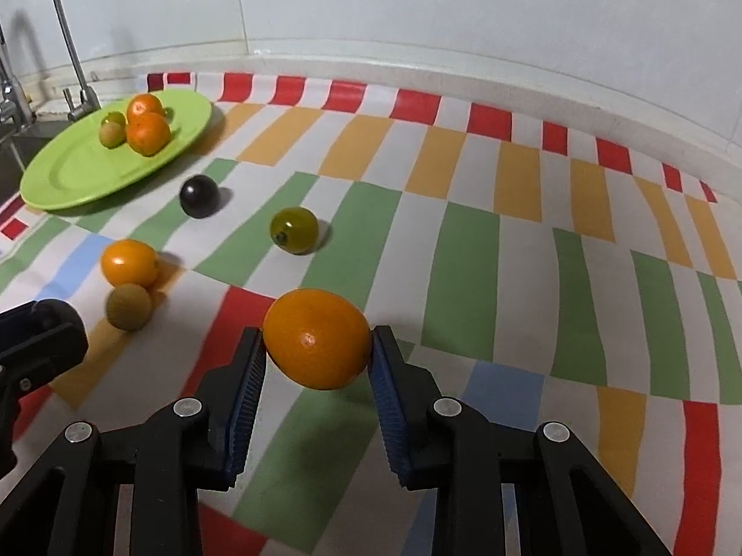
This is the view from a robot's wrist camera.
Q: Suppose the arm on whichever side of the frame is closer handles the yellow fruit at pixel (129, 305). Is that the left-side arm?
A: yes
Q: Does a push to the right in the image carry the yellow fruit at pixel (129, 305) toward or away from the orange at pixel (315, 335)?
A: toward
